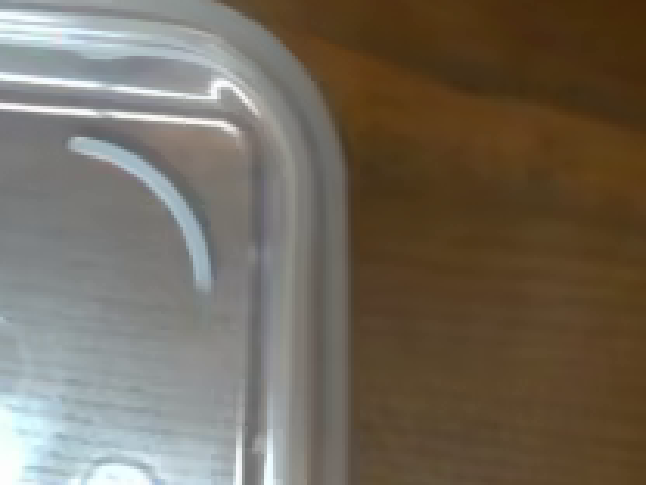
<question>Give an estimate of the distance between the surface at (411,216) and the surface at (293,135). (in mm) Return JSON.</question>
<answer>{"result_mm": 28}</answer>
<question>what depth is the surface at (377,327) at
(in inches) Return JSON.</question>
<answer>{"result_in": 8}</answer>
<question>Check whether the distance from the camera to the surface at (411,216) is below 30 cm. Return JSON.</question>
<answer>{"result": true}</answer>
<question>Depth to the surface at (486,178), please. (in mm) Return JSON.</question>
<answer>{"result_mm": 203}</answer>
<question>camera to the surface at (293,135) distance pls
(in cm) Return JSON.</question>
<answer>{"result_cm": 20}</answer>
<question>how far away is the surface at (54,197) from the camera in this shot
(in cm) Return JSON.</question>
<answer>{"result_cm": 20}</answer>
